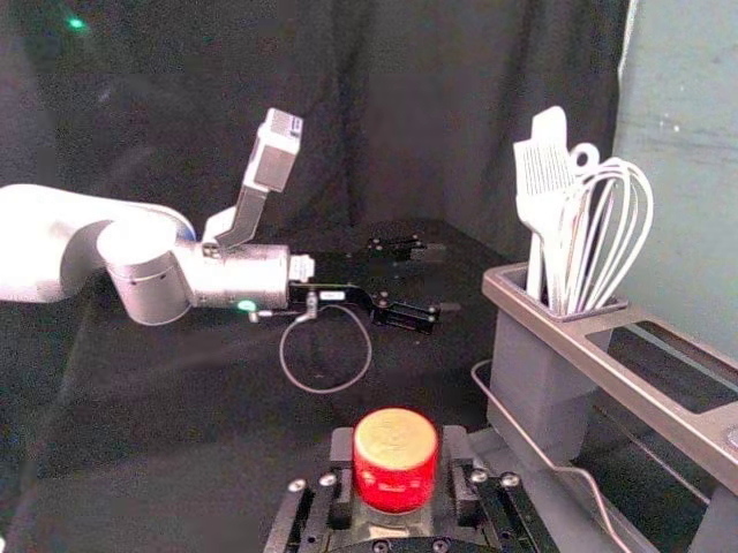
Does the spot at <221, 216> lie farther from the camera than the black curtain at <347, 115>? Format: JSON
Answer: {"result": false}
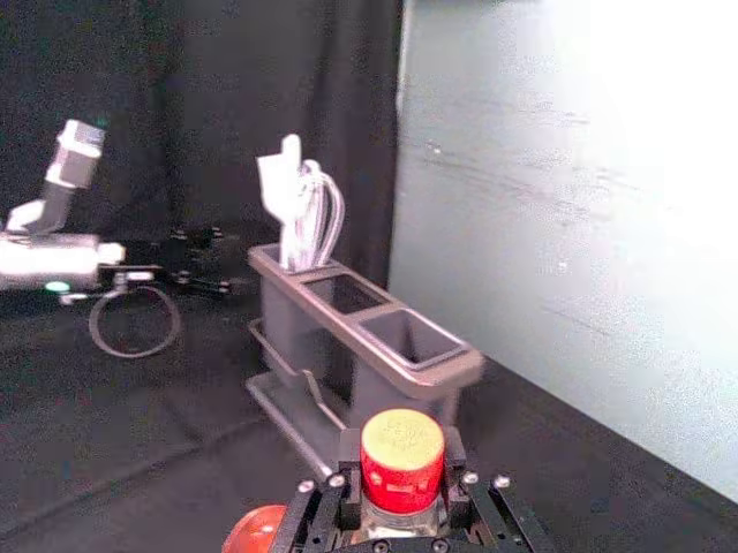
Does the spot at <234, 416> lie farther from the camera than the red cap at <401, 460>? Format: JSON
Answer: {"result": true}
